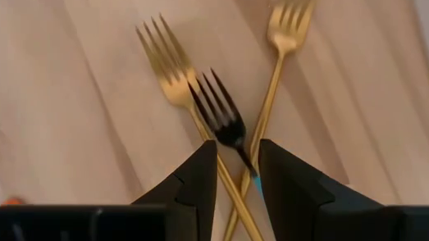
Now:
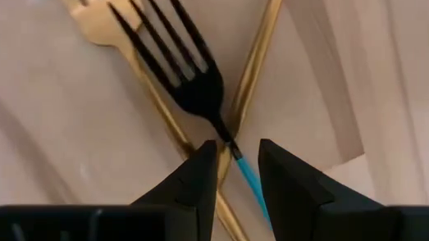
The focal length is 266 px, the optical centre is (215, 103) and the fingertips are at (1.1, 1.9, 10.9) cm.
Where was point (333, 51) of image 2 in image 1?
[315, 110]
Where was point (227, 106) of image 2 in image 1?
[247, 142]
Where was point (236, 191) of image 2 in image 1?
[255, 204]
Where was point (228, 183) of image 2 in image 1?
[249, 197]
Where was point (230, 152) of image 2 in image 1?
[249, 173]
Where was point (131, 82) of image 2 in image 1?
[192, 127]
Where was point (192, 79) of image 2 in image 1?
[227, 126]
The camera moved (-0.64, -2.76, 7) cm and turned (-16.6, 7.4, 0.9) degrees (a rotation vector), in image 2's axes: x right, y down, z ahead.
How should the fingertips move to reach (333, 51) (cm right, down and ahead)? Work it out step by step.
Same point in image 1: (315, 110)
Lens distortion: small
Without the rotation = (315, 110) rotated by (16.6, -7.4, -0.9) degrees = (279, 31)
Parallax in x = 279 − 333 = -54 px
Pixels from centre = 279 − 215 = 64 px
Depth = (focal length × move right − pixels from centre × move ahead) / parallax = (266 × (-0.64) − 64 × 7) / (-54) = (-170.24 − 448) / (-54) = -618.24 / (-54) = 11.4 cm
Right of the camera = (x − centre x) × depth / focal length = (333 − 215) × 11.4 / 266 = 5.1 cm
Down from the camera = (y − centre y) × depth / focal length = (51 − 103) × 11.4 / 266 = -2.2 cm
From the fingertips = (right, down, depth) − fingertips = (5.1, -2.2, 11.4) − (1.1, 1.9, 10.9) = (4.0, -4.1, 0.5) cm
If I closed now, would that point be between the fingertips? no
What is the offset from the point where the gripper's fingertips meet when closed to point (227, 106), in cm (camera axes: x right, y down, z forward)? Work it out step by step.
Same point in image 1: (247, 142)
Lens distortion: small
Without the rotation = (247, 142) rotated by (16.6, -7.4, -0.9) degrees = (212, 64)
Parallax in y = 64 − 106 = -42 px
Pixels from centre = 64 − 103 = -39 px
Depth = (focal length × move down − pixels from centre × move ahead) / parallax = (266 × (-2.76) − (-39) × 7) / (-42) = (-734.16 − (-273)) / (-42) = -461.16 / (-42) = 11.0 cm
Right of the camera = (x − centre x) × depth / focal length = (227 − 215) × 11.0 / 266 = 0.5 cm
Down from the camera = (y − centre y) × depth / focal length = (106 − 103) × 11.0 / 266 = 0.1 cm
From the fingertips = (right, down, depth) − fingertips = (0.5, 0.1, 11.0) − (1.1, 1.9, 10.9) = (-0.6, -1.8, 0.1) cm
If I closed now, would that point be between the fingertips? maybe
